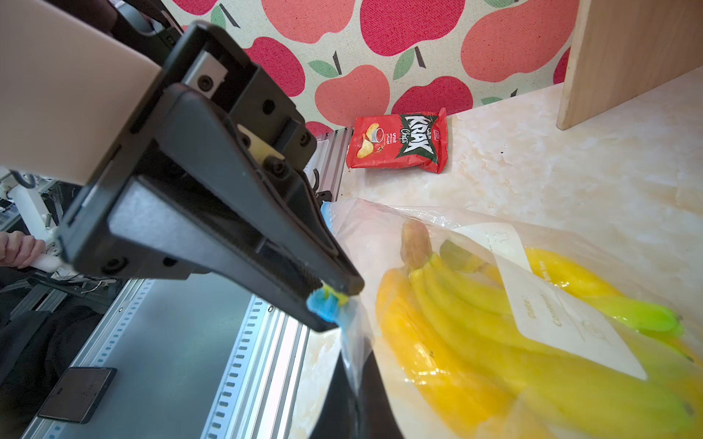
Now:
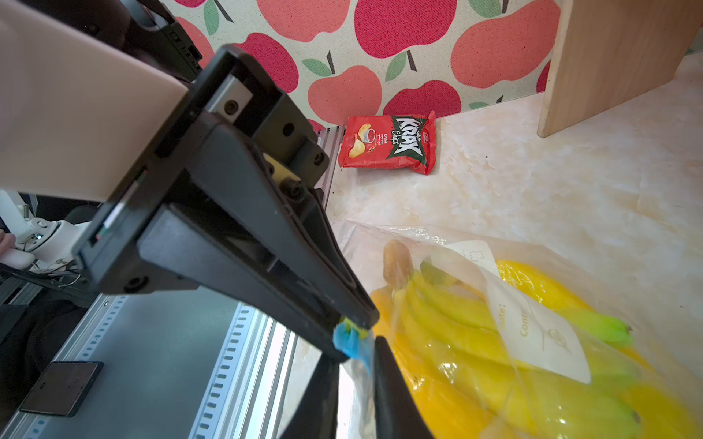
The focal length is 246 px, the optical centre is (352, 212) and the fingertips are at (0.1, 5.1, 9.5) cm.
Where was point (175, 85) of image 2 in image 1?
[147, 62]
